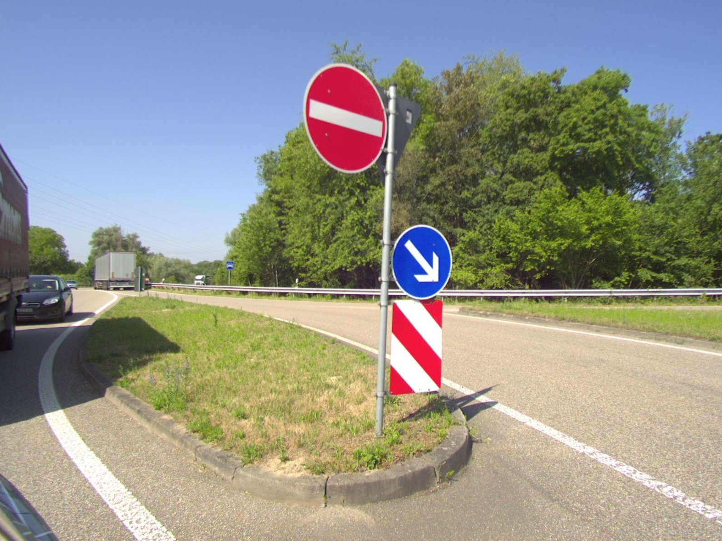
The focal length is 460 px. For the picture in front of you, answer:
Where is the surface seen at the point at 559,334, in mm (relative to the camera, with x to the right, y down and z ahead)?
(4582, 1438, 10434)

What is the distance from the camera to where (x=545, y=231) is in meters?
28.7

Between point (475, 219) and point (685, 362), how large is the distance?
28.2 m

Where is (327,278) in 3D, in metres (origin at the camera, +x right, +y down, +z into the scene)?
(-2.85, 0.65, 38.92)

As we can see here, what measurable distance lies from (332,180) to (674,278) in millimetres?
24456

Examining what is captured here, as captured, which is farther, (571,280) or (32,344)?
(571,280)

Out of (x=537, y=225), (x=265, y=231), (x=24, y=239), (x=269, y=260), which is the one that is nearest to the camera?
(x=24, y=239)

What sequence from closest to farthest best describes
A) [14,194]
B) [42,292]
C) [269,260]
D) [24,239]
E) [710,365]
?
[710,365]
[14,194]
[24,239]
[42,292]
[269,260]

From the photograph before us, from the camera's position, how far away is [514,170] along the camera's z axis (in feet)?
112

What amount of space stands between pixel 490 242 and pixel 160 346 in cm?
2749

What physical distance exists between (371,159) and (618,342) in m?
7.83

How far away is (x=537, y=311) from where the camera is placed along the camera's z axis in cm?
1334

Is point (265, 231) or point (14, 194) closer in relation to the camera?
point (14, 194)

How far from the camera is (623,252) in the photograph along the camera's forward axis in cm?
2690

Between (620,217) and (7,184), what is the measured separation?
28.3m

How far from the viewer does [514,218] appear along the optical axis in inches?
1304

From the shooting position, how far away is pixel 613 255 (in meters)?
28.9

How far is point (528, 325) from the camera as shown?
1230 centimetres

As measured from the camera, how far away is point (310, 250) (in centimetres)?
4013

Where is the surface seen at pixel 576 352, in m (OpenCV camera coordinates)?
(3.78, 1.40, 7.95)

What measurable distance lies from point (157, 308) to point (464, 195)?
23.6 metres

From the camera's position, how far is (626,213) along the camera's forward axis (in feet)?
85.7

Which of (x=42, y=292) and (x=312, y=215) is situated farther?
(x=312, y=215)
